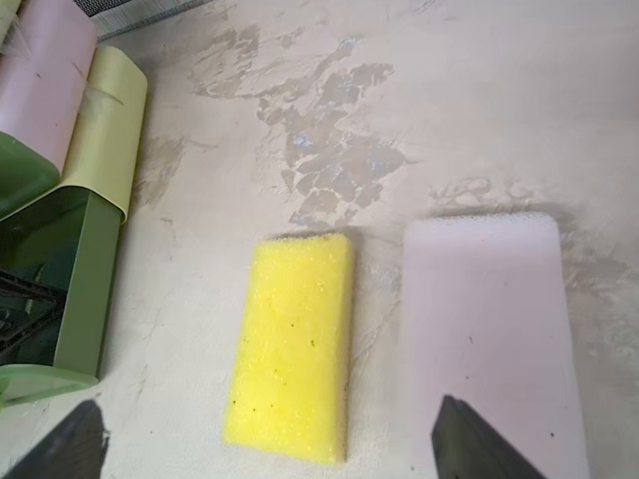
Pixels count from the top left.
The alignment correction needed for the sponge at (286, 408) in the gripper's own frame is 0.8 centimeters right and 10.2 centimeters down.
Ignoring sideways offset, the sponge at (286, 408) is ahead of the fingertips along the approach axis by 8.6 centimeters.
